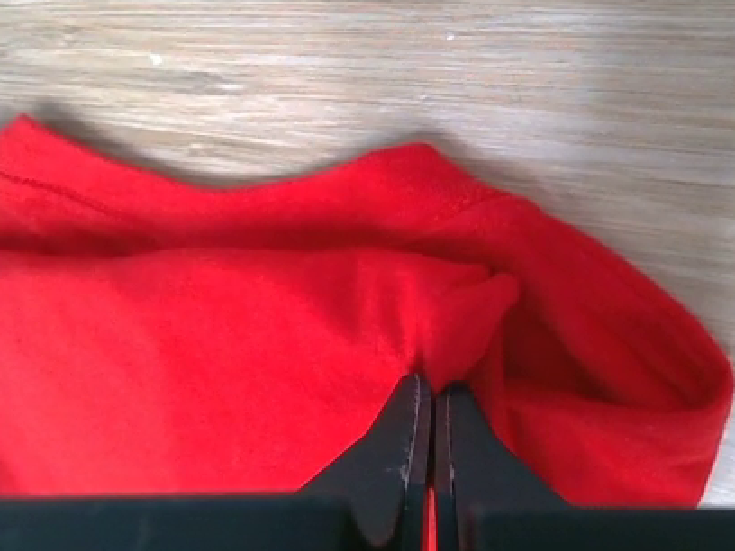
As the crow flies, the surface at (390, 89) to the surface at (267, 137) is 4 cm.
The estimated depth of the surface at (390, 89) from the camera is 16 cm.
Between the surface at (36, 316) and the surface at (298, 389), the distance is 10 cm.
The surface at (236, 292) lies at roughly 18 cm from the camera.
The actual distance between the surface at (236, 292) and the surface at (651, 45) is close to 11 cm.
Seen from the camera, the surface at (272, 274) lies at a depth of 18 cm.
From the look of it, the surface at (36, 316) is 23 cm from the camera.
